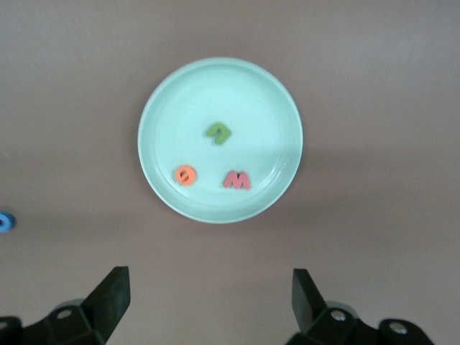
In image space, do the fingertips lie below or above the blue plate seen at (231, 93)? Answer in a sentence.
In the picture, the fingertips are below the blue plate seen at (231, 93).
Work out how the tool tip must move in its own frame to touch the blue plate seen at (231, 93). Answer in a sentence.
The fingertips will meet the blue plate seen at (231, 93) after a gripper-frame move of 1.2 centimeters to the right, 13.6 centimeters up and 18.6 centimeters forward.
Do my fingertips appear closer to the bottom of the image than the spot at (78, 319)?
No.
